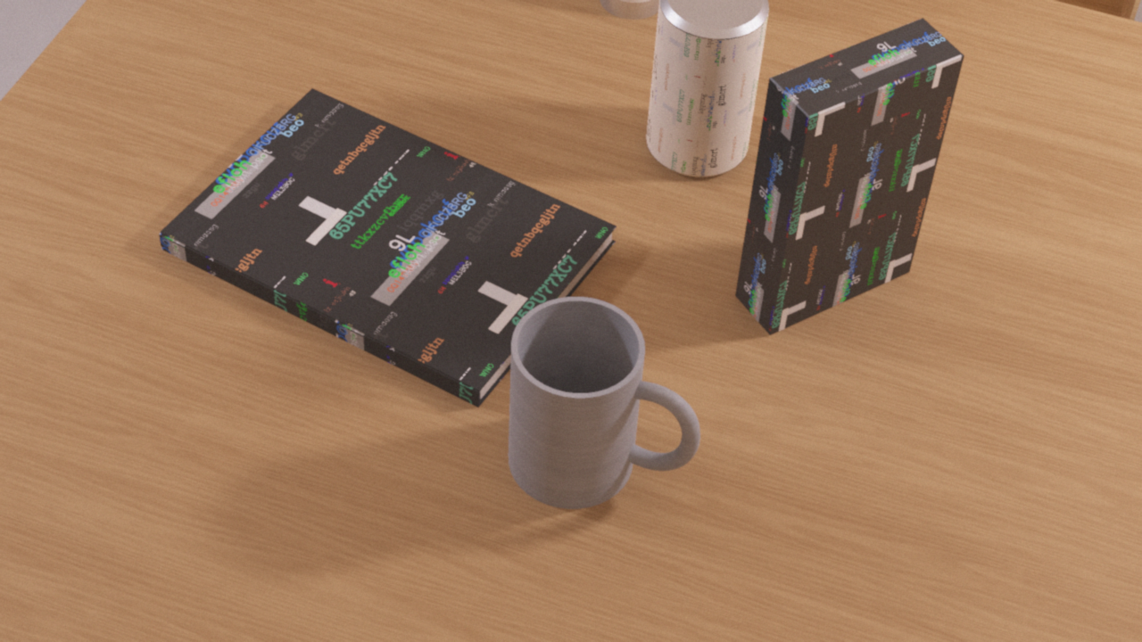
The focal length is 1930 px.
pixel [410, 209] camera depth: 1.18 meters
the can at [705, 83] observed depth: 1.17 meters
the book at [389, 242] range from camera: 1.16 meters
distance from camera to the box at [845, 172]: 1.07 meters
d(the book at [389, 242], the box at [845, 172]): 0.28 meters
distance from camera to the mug at [583, 429]: 1.00 meters
pixel [804, 498] depth value: 1.06 meters
